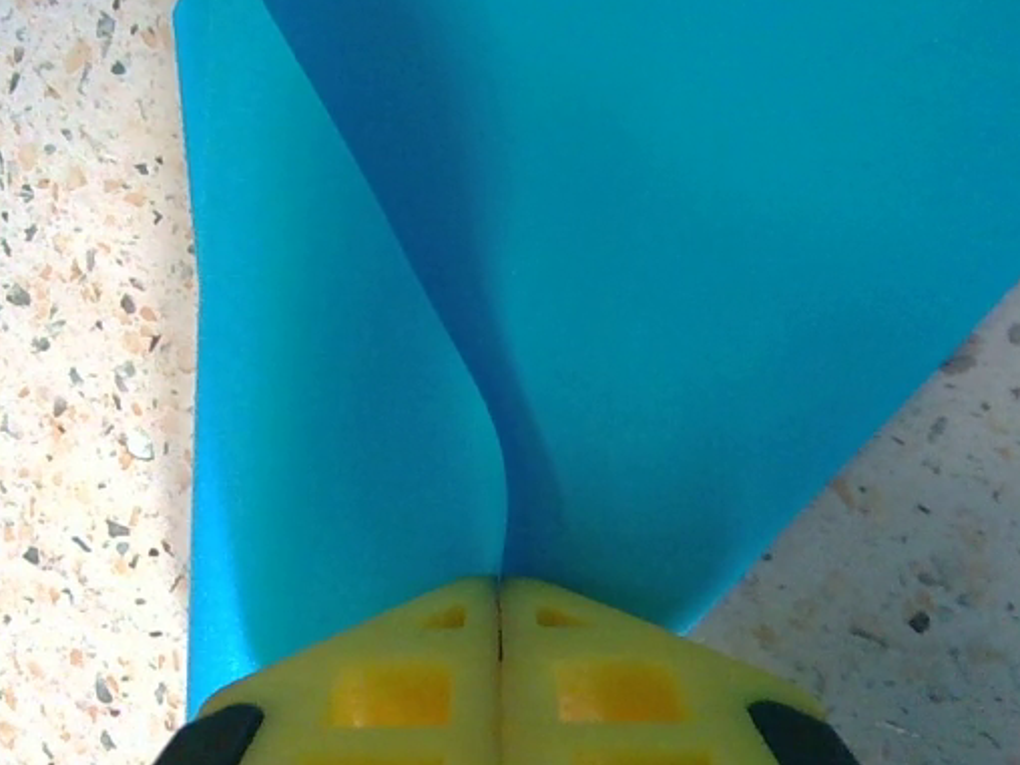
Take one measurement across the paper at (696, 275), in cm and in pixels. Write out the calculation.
Real size: about 9.0 cm
Opposite edges: (201, 275), (1018, 275)
Apparent size = 1018 - 201 = 817 px
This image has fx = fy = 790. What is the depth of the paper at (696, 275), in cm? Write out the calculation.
Distance = focal length * real size / apparent size = 790 * 9.0 / 817 = 8.7 cm
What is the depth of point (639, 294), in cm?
8.3
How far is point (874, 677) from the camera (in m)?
0.082
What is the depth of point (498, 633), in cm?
7.6
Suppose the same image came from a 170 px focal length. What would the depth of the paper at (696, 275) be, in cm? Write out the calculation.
Distance = focal length * real size / apparent size = 170 * 9.0 / 817 = 1.9 cm
